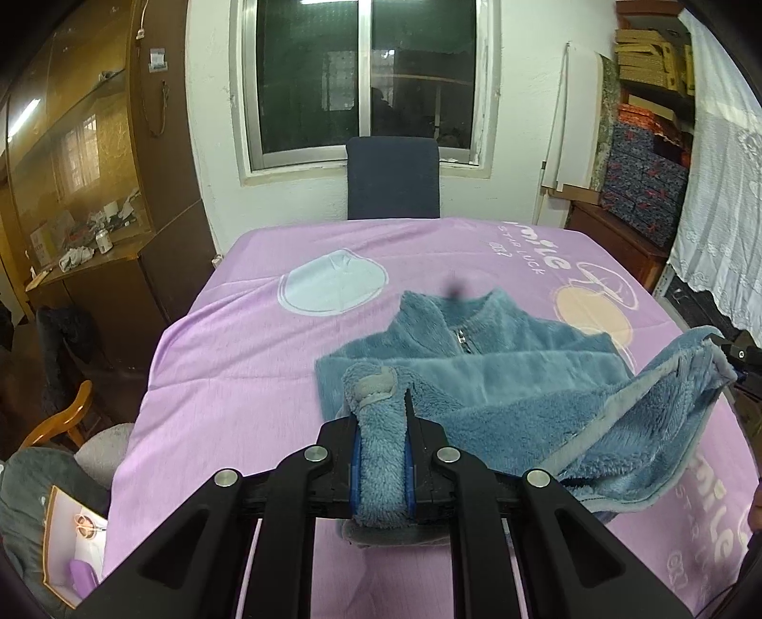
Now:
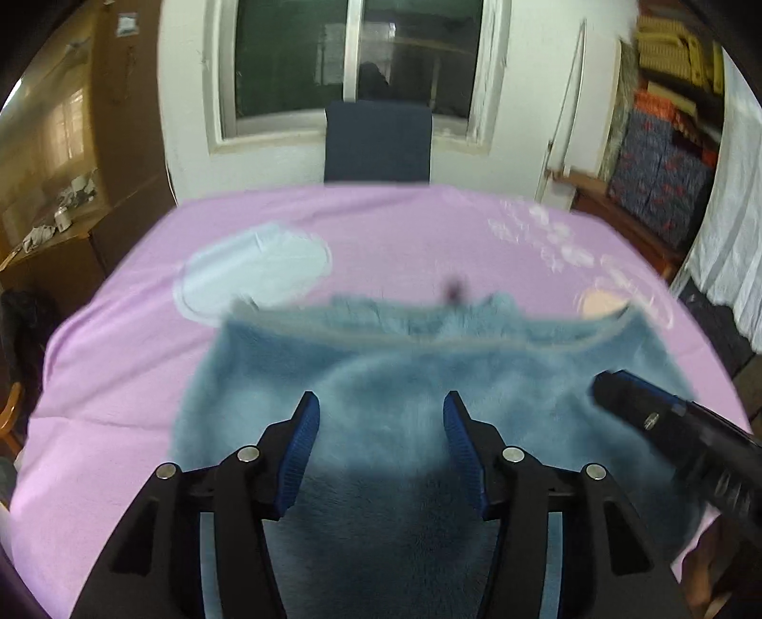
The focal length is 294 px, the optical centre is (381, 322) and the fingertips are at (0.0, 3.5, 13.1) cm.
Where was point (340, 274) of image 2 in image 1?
[396, 284]
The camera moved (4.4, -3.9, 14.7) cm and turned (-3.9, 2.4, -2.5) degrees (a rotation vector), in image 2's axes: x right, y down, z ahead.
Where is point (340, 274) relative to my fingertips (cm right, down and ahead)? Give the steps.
In image 1: (396, 284)
Lens distortion: small
Corrected for the turn = (396, 284) rotated by (3.9, -2.4, 2.5) degrees = (386, 264)
Shift in x = 386 − 340 = 46 px
Pixels from centre = 386 − 381 = 5 px
Depth = (focal length × move right − pixels from centre × move ahead) / shift = (294 × 4.4 − 5 × 14.7) / 46 = (1293.6 − 73.5) / 46 = 1220.1 / 46 = 26.5 cm
Right of the camera = (x − centre x) × depth / focal length = (340 − 381) × 26.5 / 294 = -3.7 cm
Down from the camera = (y − centre y) × depth / focal length = (274 − 322) × 26.5 / 294 = -4.3 cm
Offset = (right, down, depth) − fingertips = (-3.7, -4.3, 26.5) − (0.0, 3.5, 13.1) = (-3.7, -7.8, 13.4) cm
Between the fingers? no
